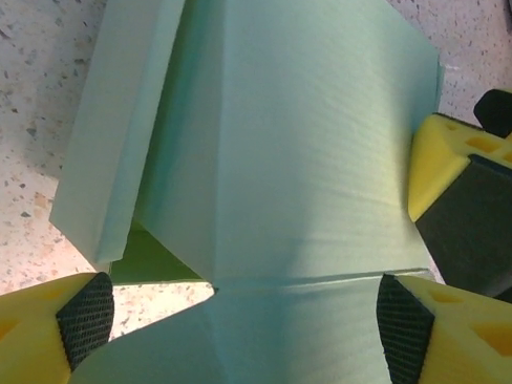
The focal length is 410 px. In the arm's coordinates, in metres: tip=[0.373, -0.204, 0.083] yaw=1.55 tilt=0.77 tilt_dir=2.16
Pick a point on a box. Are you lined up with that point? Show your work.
Box: pixel (271, 125)
Spot straight below the gripper: (238, 291)
Offset right in the picture ≈ 0.014 m
Offset up in the picture ≈ 0.038 m
Picture right, in the arm's axes = (cos(yaw), sin(yaw)) = (cos(1.55), sin(1.55)) = (0.021, 1.000)
Picture up, in the arm's axes = (-sin(yaw), cos(yaw)) = (-1.000, 0.021)
Move = offset right × picture right + offset up × picture up = 0.014 × (0.021, 1.000) + 0.038 × (-1.000, 0.021) = (-0.038, 0.015) m
Goal = tip + move = (0.373, -0.204) + (-0.038, 0.015) = (0.335, -0.189) m
Length of the move = √((-0.038)² + 0.015²) = 0.041 m
Lined up (within 0.02 m)? 0.041 ≥ 0.02, so no
